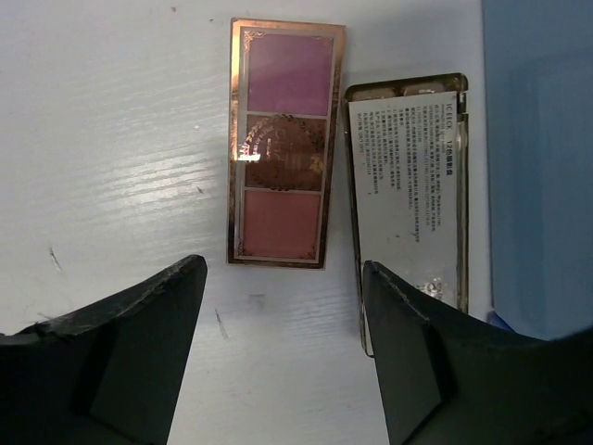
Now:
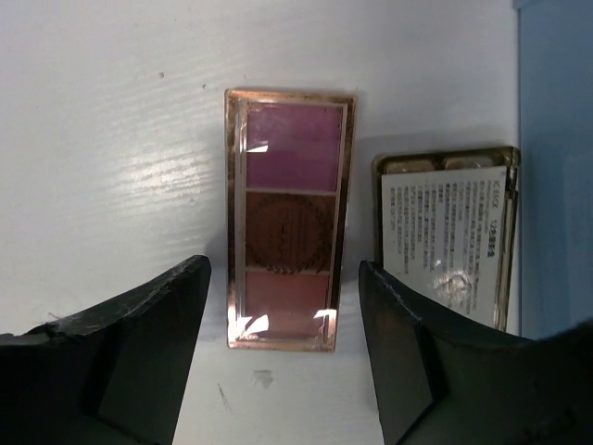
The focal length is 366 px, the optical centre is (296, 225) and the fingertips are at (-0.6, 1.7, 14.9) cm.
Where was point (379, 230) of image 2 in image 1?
[350, 153]
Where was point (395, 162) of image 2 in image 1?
[360, 90]
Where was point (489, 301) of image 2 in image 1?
[452, 218]
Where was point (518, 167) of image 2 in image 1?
[466, 92]
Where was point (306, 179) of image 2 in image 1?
[299, 102]
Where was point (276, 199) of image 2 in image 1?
[273, 121]
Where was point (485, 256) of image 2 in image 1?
[445, 174]
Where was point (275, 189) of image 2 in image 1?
[273, 112]
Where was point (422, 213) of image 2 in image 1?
[386, 136]
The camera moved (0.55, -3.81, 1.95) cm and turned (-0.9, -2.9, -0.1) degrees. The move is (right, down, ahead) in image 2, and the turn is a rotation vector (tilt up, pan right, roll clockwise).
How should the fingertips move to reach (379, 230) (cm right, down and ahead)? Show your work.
Same point in image 1: (350, 153)
Lens distortion: small
With the camera's turn undone = (350, 153) rotated by (0.9, 2.9, 0.1) degrees = (369, 146)
Parallax in y = 146 - 230 = -84 px
Pixels from centre = 146 - 225 = -79 px
Depth = (focal length * move down - pixels from centre * move ahead) / parallax = (366 * (-3.81) - (-79) * 1.95) / (-84) = (-1394.46 - (-154.05)) / (-84) = -1240.41 / (-84) = 14.8 cm
Right of the camera = (x - centre x) * depth / focal length = (379 - 296) * 14.8 / 366 = 3.4 cm
Down from the camera = (y - centre y) * depth / focal length = (230 - 225) * 14.8 / 366 = 0.2 cm
From the fingertips = (right, down, depth) - fingertips = (3.4, 0.2, 14.8) - (-0.6, 1.7, 14.9) = (4.0, -1.5, -0.1) cm
Would closing now pinch that exact spot? maybe
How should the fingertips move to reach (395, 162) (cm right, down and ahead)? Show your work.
Same point in image 1: (360, 90)
Lens distortion: small
With the camera's turn undone = (360, 90) rotated by (0.9, 2.9, 0.1) degrees = (380, 82)
Parallax in y = 82 - 162 = -80 px
Pixels from centre = 82 - 225 = -143 px
Depth = (focal length * move down - pixels from centre * move ahead) / parallax = (366 * (-3.81) - (-143) * 1.95) / (-80) = (-1394.46 - (-278.85)) / (-80) = -1115.61 / (-80) = 13.9 cm
Right of the camera = (x - centre x) * depth / focal length = (395 - 296) * 13.9 / 366 = 3.8 cm
Down from the camera = (y - centre y) * depth / focal length = (162 - 225) * 13.9 / 366 = -2.4 cm
From the fingertips = (right, down, depth) - fingertips = (3.8, -2.4, 13.9) - (-0.6, 1.7, 14.9) = (4.4, -4.1, -1.0) cm
Would closing now pinch that exact spot? no
